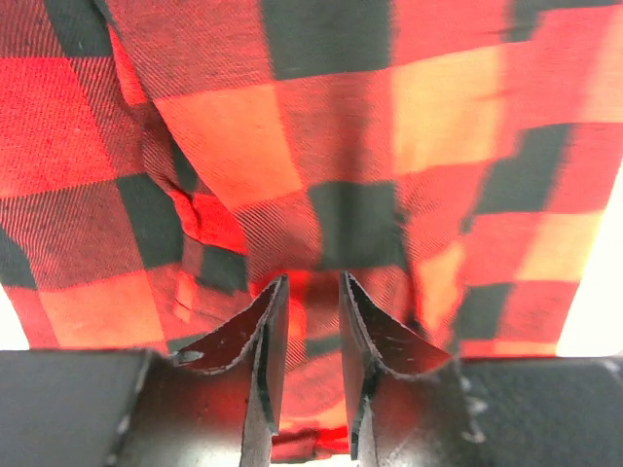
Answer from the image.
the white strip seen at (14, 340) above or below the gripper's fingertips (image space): below
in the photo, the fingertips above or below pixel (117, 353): above
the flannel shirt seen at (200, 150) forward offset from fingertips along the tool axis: 3 centimeters
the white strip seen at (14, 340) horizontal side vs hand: left
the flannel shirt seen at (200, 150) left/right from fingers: left by 4 centimeters
